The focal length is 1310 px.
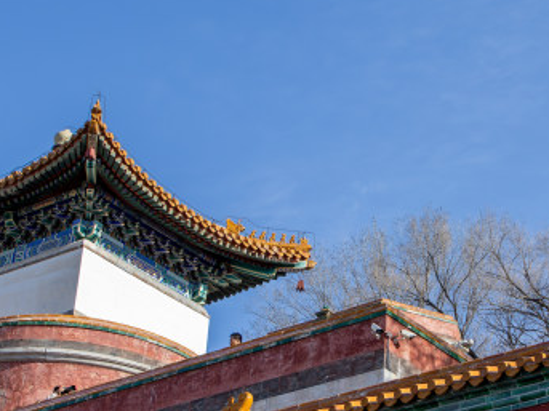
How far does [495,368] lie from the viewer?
1181 centimetres

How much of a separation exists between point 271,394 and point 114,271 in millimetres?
7481

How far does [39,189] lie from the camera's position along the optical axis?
23.7 m

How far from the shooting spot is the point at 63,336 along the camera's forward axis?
21.7 metres

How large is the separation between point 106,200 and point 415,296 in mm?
8300

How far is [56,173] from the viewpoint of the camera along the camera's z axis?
2323 centimetres

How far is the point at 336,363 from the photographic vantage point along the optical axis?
16.2 metres

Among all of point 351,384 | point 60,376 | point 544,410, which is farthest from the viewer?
point 60,376

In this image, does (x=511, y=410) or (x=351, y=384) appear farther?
(x=351, y=384)

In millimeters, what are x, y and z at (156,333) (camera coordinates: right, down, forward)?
(-2068, 2247, 23166)

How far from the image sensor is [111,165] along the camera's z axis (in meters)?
22.9

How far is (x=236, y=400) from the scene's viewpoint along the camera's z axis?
14.1 meters

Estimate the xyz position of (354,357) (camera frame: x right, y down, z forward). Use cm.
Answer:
(98, 187, 1603)

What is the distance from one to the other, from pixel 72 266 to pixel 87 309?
880 mm

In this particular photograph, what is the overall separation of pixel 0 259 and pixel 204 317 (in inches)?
152

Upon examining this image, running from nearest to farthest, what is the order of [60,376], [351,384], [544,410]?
[544,410]
[351,384]
[60,376]

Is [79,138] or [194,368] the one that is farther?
[79,138]

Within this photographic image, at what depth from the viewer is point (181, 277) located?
25116mm

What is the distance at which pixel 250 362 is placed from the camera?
17140 millimetres

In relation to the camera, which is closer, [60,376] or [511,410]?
[511,410]

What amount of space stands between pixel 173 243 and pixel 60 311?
2976 mm

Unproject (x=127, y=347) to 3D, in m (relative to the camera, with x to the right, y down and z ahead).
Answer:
(-2.46, 2.39, 22.16)

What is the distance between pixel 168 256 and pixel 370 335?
9.34m
